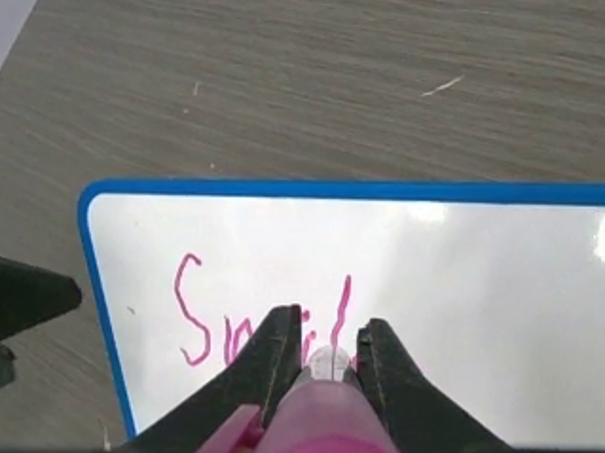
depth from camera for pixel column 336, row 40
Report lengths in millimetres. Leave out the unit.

464

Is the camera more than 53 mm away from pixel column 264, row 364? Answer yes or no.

Yes.

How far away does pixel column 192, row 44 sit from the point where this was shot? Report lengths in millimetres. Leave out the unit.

535

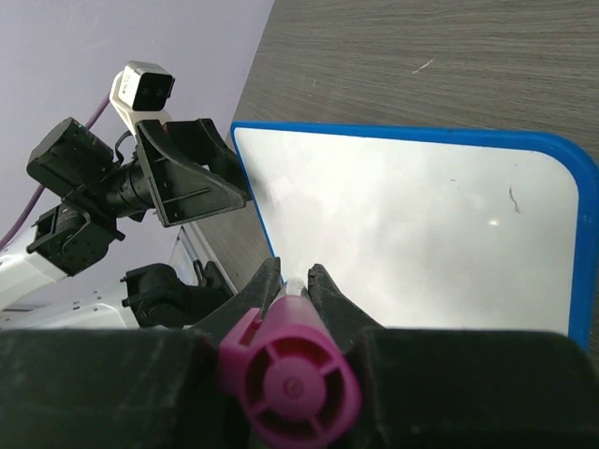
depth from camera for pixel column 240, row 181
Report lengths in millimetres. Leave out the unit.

385

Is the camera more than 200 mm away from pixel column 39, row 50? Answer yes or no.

Yes.

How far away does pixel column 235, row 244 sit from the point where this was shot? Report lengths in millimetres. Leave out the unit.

616

